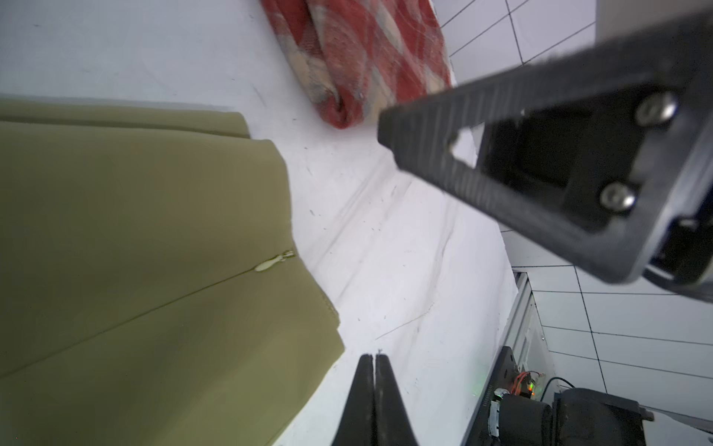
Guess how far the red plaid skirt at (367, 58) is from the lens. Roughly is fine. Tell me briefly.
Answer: Roughly 20 centimeters.
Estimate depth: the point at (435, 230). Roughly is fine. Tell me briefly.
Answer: I'd say 32 centimeters.
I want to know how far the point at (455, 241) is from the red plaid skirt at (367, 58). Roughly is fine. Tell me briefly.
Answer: 25 centimeters
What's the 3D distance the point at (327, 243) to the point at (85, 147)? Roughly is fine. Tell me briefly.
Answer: Best guess: 14 centimeters.
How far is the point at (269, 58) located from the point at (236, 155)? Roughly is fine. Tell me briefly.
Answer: Just about 10 centimeters.
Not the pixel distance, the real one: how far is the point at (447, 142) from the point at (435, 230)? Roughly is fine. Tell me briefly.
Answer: Straight line: 26 centimeters.
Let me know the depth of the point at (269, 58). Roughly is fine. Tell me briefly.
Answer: That's 19 centimeters.
